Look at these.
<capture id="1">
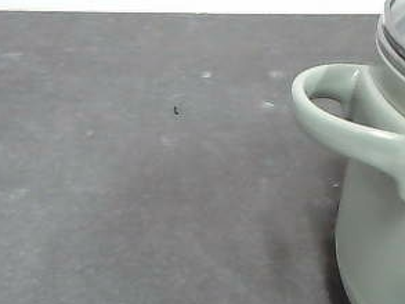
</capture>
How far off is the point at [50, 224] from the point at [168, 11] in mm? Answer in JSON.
{"estimate_mm": 446}
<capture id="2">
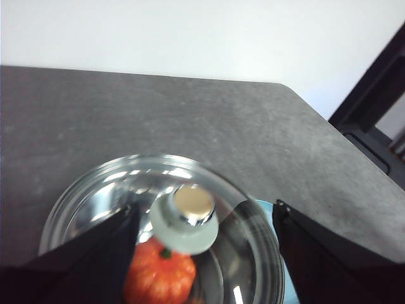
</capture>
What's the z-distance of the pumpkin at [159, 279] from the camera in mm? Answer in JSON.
{"estimate_mm": 293}
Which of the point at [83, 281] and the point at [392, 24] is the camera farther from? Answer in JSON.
{"estimate": "point at [392, 24]"}
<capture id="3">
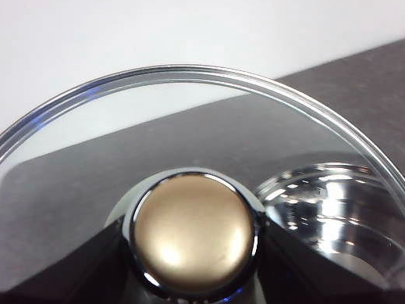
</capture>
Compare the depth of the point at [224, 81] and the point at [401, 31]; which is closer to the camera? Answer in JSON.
{"estimate": "point at [224, 81]"}
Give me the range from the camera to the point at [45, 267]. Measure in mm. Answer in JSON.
{"estimate_mm": 600}
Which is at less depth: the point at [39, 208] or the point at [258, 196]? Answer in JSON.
{"estimate": "point at [258, 196]"}
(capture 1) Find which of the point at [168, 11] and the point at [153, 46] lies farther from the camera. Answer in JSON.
{"estimate": "point at [168, 11]"}
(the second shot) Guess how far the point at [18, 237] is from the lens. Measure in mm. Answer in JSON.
{"estimate_mm": 372}
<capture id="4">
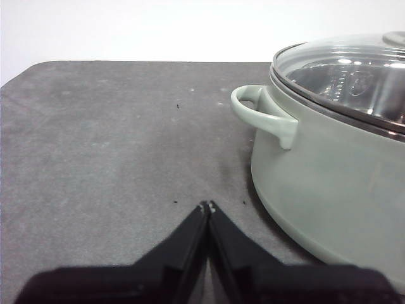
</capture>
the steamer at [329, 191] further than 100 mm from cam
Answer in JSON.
{"estimate": true}
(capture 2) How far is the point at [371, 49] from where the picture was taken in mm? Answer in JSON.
{"estimate_mm": 1244}
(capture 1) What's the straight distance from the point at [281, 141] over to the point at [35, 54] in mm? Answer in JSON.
{"estimate_mm": 288}
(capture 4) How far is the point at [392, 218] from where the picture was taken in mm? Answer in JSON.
{"estimate_mm": 176}
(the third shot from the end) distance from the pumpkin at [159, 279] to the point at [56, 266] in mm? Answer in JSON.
{"estimate_mm": 238}
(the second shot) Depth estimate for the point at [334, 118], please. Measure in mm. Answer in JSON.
{"estimate_mm": 1593}
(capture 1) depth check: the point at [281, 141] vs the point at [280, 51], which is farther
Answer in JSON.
{"estimate": "point at [280, 51]"}
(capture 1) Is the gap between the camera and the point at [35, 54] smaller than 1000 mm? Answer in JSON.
{"estimate": true}
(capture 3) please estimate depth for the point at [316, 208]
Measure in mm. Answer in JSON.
{"estimate_mm": 440}
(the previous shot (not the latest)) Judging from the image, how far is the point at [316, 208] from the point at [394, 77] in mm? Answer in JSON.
{"estimate_mm": 505}
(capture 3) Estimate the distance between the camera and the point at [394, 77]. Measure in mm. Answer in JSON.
{"estimate_mm": 790}
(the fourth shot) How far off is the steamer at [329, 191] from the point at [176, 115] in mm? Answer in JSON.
{"estimate_mm": 323}
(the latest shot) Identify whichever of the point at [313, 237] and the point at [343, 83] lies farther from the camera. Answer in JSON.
{"estimate": "point at [343, 83]"}
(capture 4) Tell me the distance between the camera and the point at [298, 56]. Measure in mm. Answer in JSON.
{"estimate_mm": 301}
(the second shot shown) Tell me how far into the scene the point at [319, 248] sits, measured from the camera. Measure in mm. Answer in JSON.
{"estimate_mm": 89}
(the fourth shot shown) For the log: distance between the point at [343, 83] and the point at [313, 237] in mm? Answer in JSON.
{"estimate_mm": 195}
